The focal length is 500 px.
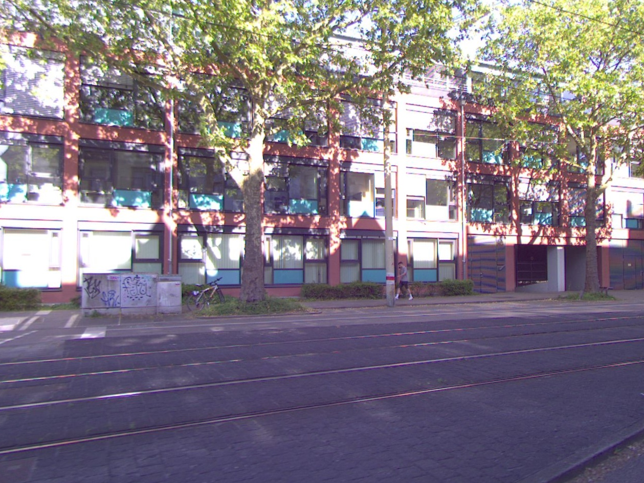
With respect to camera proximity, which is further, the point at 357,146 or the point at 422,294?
the point at 357,146

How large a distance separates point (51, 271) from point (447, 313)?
1552cm

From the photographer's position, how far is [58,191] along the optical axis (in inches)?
806

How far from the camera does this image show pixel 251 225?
698 inches

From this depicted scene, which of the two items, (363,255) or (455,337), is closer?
(455,337)

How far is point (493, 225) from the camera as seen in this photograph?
2789cm

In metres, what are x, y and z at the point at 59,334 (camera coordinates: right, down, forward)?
(-5.78, 1.99, 11.46)

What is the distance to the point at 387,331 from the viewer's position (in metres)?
10.00

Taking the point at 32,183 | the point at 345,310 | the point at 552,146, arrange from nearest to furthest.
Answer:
the point at 345,310
the point at 32,183
the point at 552,146

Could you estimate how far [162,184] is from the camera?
21.7 metres

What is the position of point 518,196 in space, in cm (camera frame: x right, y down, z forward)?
(1306, -289, 3281)

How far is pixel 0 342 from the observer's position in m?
9.95

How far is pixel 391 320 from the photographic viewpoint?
12.0 m

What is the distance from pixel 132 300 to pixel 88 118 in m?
8.03

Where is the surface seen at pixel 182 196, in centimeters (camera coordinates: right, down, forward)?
(-607, -191, 2255)

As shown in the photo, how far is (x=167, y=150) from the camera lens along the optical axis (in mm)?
21869

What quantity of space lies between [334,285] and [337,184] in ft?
16.7

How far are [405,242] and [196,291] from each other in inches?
486

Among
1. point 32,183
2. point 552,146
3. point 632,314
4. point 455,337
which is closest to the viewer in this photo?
point 455,337

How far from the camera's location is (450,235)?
27.1m

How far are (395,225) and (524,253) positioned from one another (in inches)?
632

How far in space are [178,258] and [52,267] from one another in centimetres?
475

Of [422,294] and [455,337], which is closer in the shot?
[455,337]
